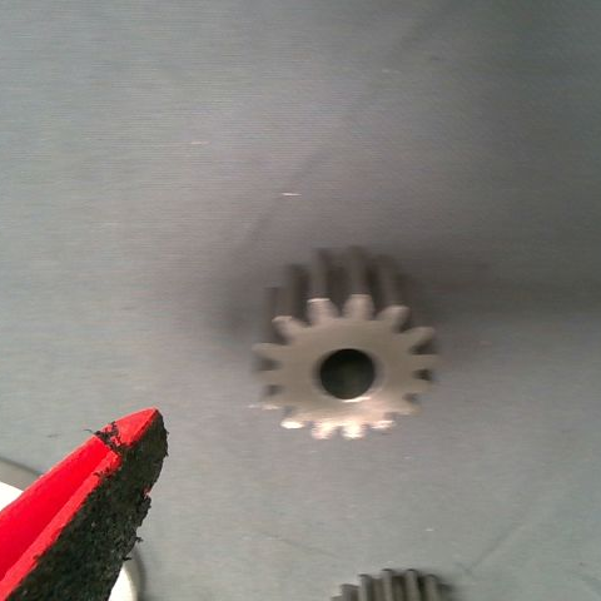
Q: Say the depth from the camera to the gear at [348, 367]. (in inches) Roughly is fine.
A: 5
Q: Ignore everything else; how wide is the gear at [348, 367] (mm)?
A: 39
